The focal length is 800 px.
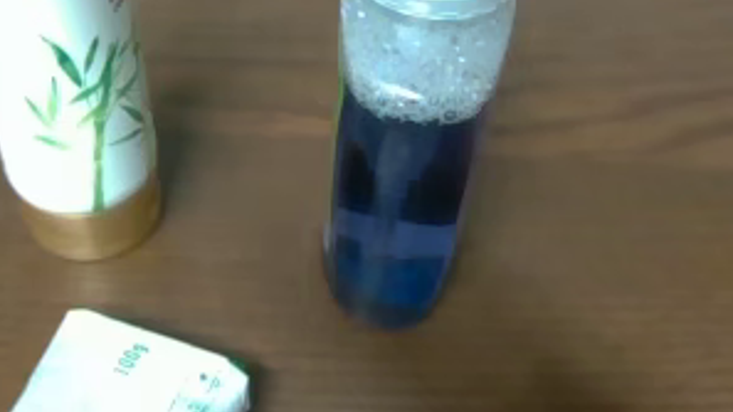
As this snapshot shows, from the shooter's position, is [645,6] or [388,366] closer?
[388,366]

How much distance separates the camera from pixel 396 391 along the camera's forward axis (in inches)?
9.66

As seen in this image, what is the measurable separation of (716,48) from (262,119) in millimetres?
220

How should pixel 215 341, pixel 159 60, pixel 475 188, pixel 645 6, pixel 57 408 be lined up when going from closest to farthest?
pixel 57 408
pixel 215 341
pixel 475 188
pixel 159 60
pixel 645 6

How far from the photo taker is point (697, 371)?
0.262 m

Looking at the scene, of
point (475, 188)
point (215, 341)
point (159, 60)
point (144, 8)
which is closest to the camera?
point (215, 341)

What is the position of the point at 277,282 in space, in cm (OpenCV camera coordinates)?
(-3.0, 2.6, 26.9)

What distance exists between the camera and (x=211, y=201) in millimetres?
290

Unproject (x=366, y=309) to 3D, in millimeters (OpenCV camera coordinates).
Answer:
(0, 33, 257)

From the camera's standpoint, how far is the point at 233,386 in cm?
21.1

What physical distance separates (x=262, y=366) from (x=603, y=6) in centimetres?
26.1

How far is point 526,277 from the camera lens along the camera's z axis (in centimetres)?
28.0

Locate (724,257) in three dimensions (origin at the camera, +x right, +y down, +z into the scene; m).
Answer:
(0.130, 0.019, 0.296)

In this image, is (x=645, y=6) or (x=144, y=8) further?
(x=645, y=6)

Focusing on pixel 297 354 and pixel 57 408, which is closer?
pixel 57 408

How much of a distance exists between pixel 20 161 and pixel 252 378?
0.094 meters

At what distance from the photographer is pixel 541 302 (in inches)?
10.79

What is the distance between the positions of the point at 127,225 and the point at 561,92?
19.5 cm

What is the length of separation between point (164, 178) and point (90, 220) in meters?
0.050

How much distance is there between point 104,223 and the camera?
253 mm

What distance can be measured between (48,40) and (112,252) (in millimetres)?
88

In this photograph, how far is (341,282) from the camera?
25.9 centimetres

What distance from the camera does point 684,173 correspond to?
325mm
